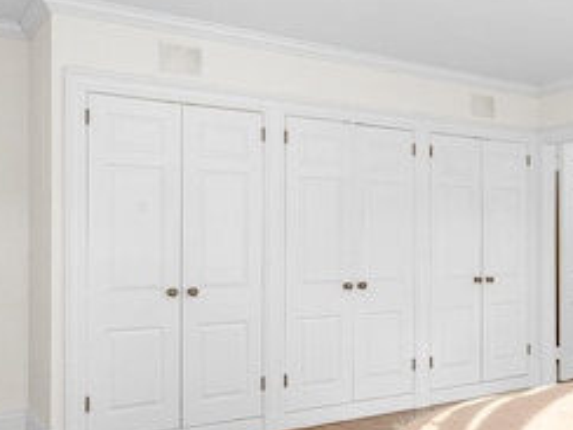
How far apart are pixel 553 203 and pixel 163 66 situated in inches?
130

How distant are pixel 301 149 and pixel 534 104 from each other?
7.22ft

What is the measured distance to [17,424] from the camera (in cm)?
480

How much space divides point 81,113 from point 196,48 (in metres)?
0.79

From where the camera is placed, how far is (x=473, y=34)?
14.7 ft

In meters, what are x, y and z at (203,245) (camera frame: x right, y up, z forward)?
(-0.47, -0.19, 4.61)

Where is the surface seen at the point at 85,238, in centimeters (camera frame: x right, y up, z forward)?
(-106, -14, 433)

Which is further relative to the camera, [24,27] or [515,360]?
[515,360]

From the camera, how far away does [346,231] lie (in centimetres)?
506

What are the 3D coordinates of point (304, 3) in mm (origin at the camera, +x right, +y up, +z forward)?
(121, 1153, 4114)

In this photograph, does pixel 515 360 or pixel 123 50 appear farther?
pixel 515 360

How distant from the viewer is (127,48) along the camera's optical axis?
447 centimetres

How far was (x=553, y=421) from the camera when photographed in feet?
5.29

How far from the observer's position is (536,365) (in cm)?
582

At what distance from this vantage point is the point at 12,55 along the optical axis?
16.1 ft

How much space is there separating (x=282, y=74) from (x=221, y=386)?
2019 mm

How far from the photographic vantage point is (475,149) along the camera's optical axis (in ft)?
18.3

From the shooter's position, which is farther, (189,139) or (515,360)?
(515,360)

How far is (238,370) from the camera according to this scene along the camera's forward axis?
4669 millimetres

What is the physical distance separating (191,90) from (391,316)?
205 centimetres

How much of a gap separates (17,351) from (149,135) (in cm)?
157
